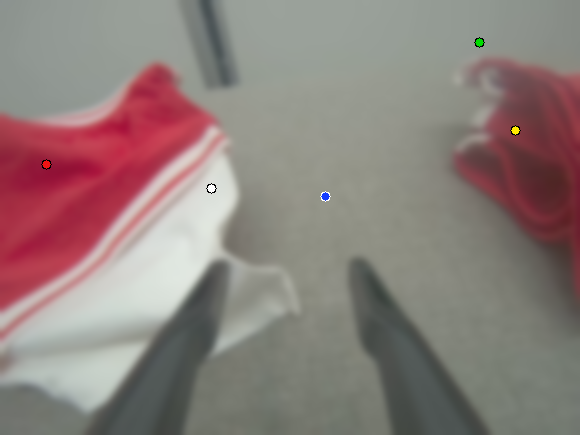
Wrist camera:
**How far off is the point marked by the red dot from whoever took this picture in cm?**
14 centimetres.

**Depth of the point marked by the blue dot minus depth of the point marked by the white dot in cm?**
6 centimetres.

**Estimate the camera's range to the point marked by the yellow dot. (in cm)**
16 centimetres.

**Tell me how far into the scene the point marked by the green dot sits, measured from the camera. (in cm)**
61 centimetres.

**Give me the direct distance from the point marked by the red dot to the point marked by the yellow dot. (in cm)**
23 centimetres.

